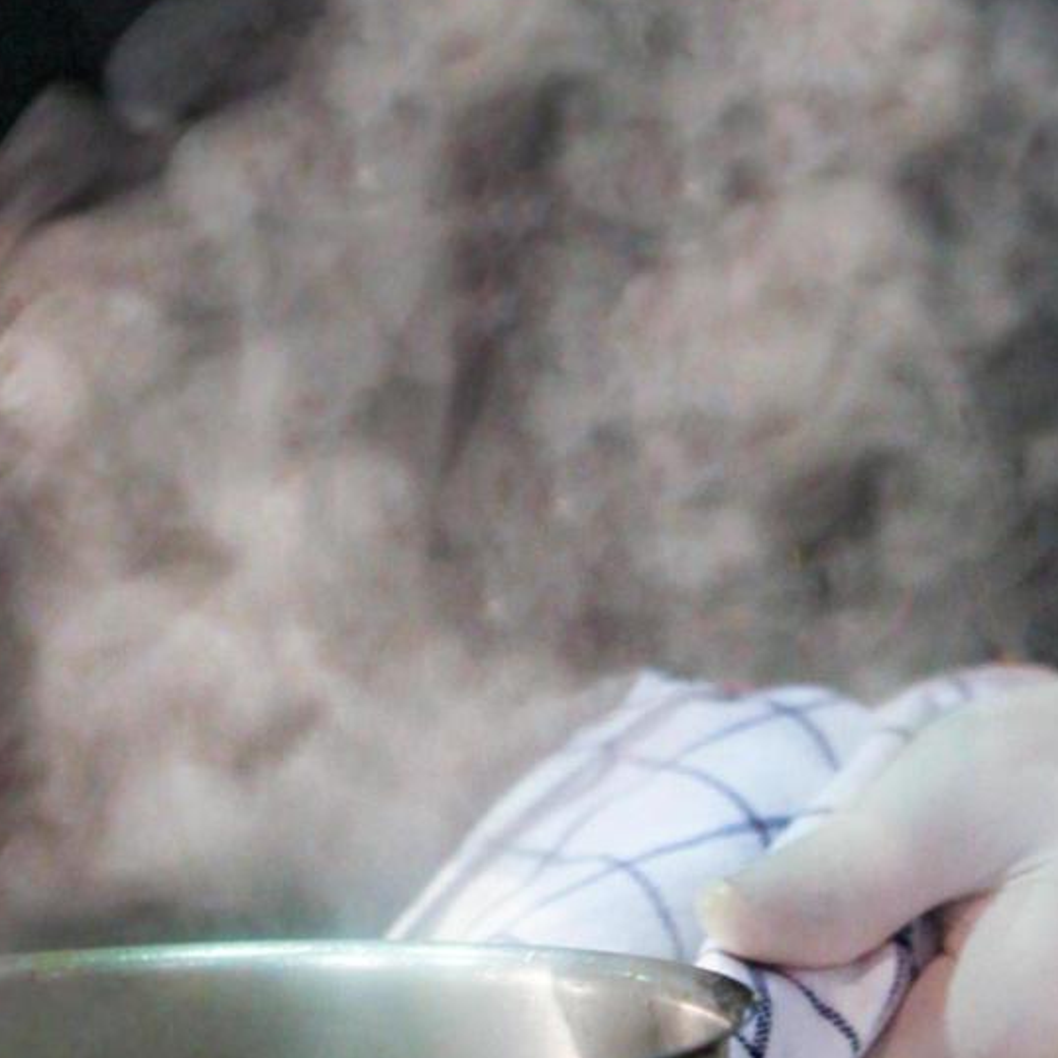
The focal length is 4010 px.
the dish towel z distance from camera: 22.7 inches
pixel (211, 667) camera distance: 26.6 inches
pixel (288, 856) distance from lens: 27.0 inches
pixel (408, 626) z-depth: 26.9 inches
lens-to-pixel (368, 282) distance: 26.8 inches
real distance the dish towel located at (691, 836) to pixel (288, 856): 4.8 inches
